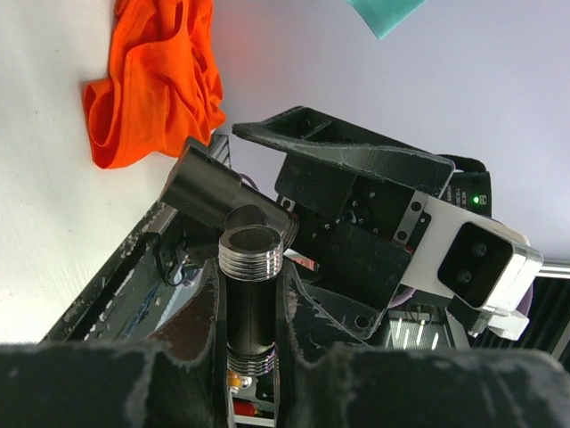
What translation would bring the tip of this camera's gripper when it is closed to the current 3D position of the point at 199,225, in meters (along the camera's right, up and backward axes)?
(-0.121, 0.002, -0.442)

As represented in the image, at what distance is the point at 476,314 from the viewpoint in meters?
0.216

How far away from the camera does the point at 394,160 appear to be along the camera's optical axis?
0.707 feet

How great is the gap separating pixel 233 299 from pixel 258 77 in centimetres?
73.4

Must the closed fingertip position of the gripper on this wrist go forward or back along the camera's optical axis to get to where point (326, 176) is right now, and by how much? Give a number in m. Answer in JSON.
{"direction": "forward", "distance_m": 0.104}

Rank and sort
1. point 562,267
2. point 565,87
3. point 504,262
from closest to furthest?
1. point 504,262
2. point 565,87
3. point 562,267

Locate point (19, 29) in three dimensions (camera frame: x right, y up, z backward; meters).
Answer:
(-0.198, 0.137, -0.272)

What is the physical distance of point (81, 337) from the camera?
365mm

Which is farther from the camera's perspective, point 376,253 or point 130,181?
point 130,181

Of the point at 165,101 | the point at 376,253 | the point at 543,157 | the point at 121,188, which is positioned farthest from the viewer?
the point at 543,157

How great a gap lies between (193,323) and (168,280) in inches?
19.70

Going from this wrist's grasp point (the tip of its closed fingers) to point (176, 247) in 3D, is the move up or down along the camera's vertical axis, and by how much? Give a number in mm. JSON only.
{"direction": "down", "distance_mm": 31}

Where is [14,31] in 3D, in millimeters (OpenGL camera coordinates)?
(-199, 134, -268)

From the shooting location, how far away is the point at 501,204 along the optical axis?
855mm

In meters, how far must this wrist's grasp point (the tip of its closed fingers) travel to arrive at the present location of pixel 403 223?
0.130

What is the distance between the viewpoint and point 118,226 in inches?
16.81

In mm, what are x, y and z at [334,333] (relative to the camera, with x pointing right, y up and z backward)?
(10, -24, -77)

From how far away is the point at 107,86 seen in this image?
37.0 centimetres

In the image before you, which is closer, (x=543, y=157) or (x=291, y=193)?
(x=291, y=193)

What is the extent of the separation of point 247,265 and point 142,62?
0.395m

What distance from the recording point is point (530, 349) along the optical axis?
137.45 inches

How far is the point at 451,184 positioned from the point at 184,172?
21.1cm

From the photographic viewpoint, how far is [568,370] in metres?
2.990

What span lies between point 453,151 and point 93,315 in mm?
722

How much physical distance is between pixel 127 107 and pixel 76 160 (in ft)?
0.269

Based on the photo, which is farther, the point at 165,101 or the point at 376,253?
the point at 165,101

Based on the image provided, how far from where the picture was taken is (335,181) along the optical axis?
0.251m
